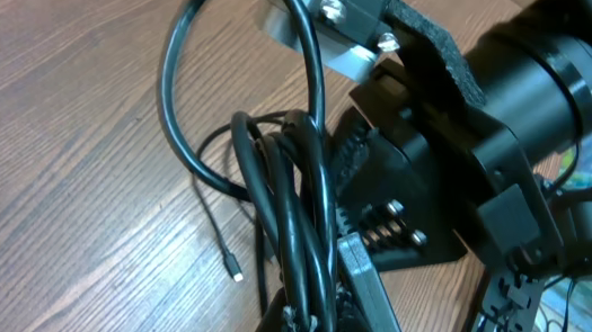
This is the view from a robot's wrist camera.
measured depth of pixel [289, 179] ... 95 mm
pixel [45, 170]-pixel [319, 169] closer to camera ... pixel [319, 169]
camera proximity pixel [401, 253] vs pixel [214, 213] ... pixel [401, 253]
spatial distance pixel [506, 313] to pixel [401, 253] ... 352 mm
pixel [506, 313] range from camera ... 406 mm
